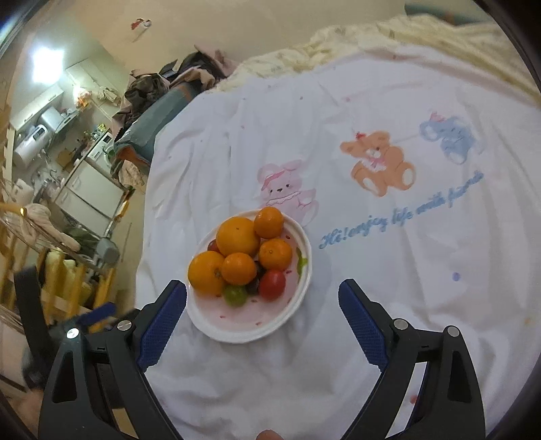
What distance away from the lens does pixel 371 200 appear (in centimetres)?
24.7

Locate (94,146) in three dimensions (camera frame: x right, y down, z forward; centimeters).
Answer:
(-218.5, -102.0, 190.9)

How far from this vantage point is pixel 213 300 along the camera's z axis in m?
0.289

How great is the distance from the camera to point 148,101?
0.668 meters

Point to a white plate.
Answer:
(237, 330)

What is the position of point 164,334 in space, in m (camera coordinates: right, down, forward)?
(-0.046, 0.051, 0.080)

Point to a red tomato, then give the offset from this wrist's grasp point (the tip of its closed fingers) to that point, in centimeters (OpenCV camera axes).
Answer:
(272,284), offset (1.1, 3.4, 11.3)

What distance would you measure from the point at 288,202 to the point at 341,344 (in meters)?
0.214

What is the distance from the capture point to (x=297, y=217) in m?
0.297

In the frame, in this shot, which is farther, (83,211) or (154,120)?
(83,211)

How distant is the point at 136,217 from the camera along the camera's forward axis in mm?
1799

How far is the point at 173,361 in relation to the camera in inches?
9.72

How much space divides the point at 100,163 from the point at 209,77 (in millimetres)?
2170

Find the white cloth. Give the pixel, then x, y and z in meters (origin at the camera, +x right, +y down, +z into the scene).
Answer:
(372, 271), at (0.122, 0.051, 0.206)

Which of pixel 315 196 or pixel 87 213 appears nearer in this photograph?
pixel 315 196

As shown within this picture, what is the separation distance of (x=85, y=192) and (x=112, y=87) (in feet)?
5.317

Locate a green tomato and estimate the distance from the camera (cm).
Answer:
(235, 294), 25.8 cm

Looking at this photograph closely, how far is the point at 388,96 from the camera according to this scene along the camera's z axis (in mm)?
324

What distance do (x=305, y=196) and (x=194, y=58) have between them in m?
1.259

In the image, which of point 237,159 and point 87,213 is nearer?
point 237,159

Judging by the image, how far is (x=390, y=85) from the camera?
33.8 cm
